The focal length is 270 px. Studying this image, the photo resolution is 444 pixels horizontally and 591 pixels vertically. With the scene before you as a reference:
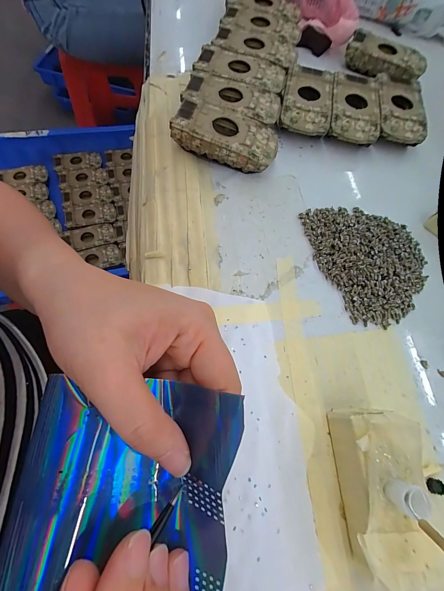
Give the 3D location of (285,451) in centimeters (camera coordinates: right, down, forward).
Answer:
(4.1, 10.1, 17.6)

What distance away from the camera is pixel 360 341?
0.210 metres

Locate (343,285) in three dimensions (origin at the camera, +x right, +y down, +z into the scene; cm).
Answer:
(10.0, -0.8, 22.4)

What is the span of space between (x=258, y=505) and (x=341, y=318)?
14.1 cm

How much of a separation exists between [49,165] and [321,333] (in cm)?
68.3

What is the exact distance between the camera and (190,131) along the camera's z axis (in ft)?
0.789

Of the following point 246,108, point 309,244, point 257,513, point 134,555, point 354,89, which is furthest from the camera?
point 354,89

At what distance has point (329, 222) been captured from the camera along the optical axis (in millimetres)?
246

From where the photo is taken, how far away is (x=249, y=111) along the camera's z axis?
267 mm

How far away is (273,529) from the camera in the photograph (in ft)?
0.525

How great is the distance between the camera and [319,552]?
157 mm

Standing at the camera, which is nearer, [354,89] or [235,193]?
[235,193]

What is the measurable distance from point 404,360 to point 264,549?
15.8cm

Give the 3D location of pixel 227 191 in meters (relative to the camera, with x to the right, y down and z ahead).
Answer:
(0.006, -0.099, 0.259)

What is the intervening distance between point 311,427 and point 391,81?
0.374 meters

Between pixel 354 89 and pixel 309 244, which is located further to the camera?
pixel 354 89

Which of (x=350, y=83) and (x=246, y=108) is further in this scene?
(x=350, y=83)

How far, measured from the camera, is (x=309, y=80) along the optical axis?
29.2 centimetres

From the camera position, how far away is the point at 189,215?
234 mm

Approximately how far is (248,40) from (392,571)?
471 millimetres

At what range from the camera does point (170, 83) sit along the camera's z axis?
0.312 m

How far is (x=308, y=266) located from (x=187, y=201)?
0.394 ft

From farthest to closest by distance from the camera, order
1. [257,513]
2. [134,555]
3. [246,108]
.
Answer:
[246,108] → [257,513] → [134,555]
